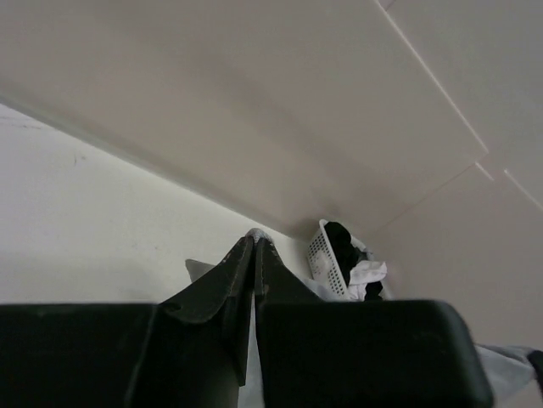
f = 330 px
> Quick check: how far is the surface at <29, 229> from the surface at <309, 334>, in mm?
About 554 mm apart.
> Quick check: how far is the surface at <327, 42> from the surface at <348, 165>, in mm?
About 322 mm apart.
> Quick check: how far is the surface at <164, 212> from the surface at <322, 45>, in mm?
About 446 mm apart.
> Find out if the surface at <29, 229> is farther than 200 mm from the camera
yes
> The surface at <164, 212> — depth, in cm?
Looks like 68.0 cm.
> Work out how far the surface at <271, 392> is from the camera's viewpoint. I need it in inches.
Somewhere near 1.2 in.
